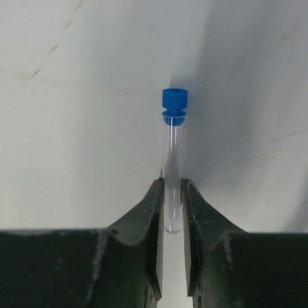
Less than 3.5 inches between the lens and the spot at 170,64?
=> nope
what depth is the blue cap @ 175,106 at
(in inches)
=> It's about 5 inches away.
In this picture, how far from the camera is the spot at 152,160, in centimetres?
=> The depth is 15 centimetres.
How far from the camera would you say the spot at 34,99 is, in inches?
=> Around 6 inches.
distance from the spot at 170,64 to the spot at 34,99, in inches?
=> 3 inches or so.
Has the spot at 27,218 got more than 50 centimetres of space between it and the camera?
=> nope
